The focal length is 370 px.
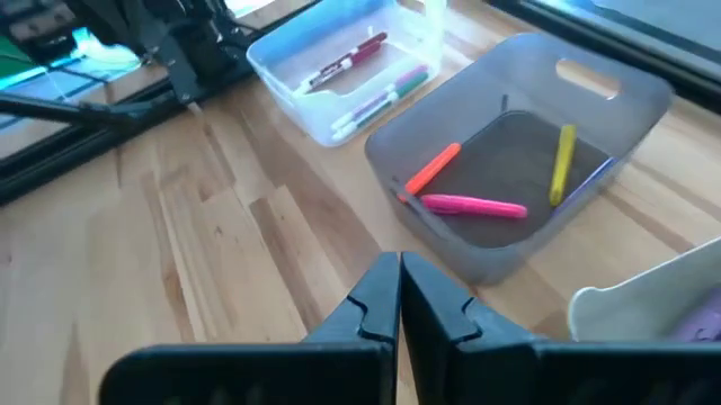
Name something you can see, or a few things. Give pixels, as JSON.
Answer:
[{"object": "clear bin", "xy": [337, 62]}]

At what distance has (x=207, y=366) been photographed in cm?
3.5

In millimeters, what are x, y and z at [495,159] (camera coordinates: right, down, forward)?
(122, -42, 349)

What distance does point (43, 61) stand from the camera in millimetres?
299

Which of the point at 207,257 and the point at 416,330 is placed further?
the point at 207,257

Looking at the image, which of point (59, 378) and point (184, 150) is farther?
point (184, 150)

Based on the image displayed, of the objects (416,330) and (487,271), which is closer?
(416,330)

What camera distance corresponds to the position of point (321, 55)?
49.6 cm

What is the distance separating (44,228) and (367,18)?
0.482 m

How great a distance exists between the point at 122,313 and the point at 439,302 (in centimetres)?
37.3

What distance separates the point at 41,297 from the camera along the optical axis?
1.218 ft

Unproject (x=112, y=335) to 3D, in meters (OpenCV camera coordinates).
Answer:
(-0.233, 0.121, 0.329)

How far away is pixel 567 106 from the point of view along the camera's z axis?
33.4 cm

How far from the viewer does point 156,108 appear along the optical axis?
0.489 m

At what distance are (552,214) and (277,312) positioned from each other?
24.5 centimetres

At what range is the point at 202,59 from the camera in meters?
0.479

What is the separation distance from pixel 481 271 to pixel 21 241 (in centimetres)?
51.7

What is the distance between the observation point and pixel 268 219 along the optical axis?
1.206 feet
